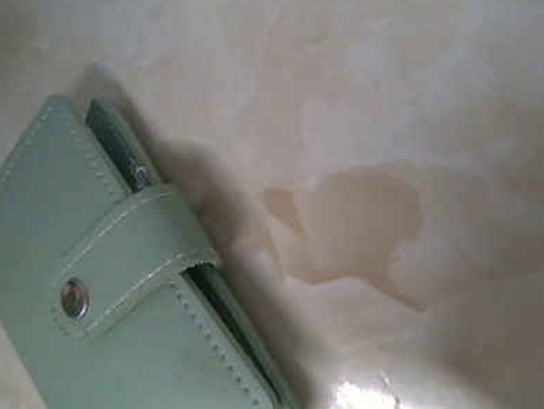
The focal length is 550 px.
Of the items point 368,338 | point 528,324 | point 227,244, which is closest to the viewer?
point 528,324

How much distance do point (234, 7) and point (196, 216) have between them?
52 mm

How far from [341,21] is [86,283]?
0.276 ft

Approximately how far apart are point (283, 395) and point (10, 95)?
0.144 metres

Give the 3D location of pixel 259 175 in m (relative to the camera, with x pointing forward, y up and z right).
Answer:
(0.131, 0.007, -0.003)

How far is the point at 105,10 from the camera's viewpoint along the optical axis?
163mm

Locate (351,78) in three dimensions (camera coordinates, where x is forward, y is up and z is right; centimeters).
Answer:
(11.5, 2.6, 1.7)

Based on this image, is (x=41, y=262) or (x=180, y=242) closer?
(x=180, y=242)

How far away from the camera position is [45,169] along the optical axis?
153 millimetres

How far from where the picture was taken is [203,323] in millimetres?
122

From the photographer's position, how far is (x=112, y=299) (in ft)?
0.425

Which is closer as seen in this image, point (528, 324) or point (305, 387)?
point (528, 324)

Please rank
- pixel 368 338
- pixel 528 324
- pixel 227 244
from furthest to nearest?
pixel 227 244 > pixel 368 338 > pixel 528 324

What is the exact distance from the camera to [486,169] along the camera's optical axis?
9.8 centimetres

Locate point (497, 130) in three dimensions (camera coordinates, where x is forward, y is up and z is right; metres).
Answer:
(0.096, 0.013, 0.040)

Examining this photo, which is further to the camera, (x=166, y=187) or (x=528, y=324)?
(x=166, y=187)

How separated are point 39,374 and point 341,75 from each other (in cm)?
12.0

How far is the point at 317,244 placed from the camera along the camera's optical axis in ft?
0.399

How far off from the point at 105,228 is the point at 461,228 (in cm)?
8.1

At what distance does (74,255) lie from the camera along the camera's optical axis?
13.7 cm

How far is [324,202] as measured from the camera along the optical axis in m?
0.120

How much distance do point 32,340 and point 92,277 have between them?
4.3 cm

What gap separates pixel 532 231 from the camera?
9.3 cm
